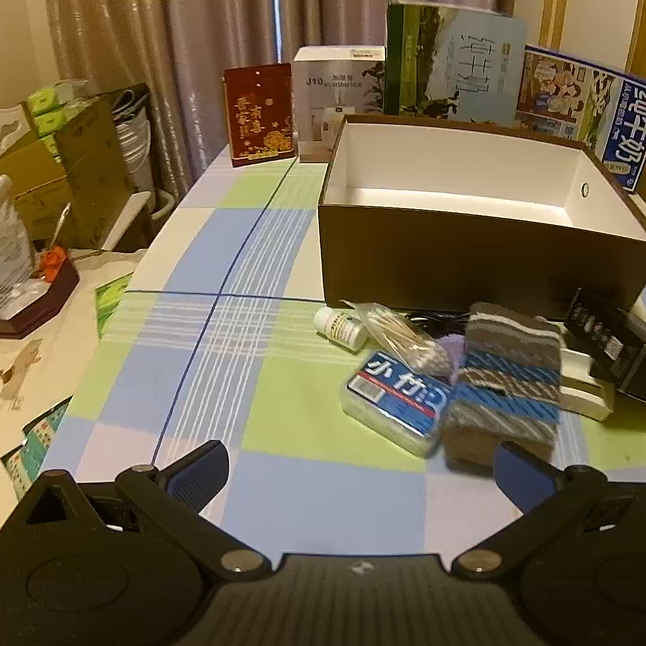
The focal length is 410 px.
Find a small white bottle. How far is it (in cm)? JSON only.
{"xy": [340, 328], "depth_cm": 36.4}
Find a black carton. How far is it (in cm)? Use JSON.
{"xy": [633, 357], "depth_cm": 26.0}
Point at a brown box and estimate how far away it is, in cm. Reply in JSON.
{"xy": [437, 214], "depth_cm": 31.5}
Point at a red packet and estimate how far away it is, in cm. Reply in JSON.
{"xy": [255, 92], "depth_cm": 51.7}
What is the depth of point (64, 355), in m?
0.69
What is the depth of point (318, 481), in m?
0.29
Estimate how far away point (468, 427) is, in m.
0.28
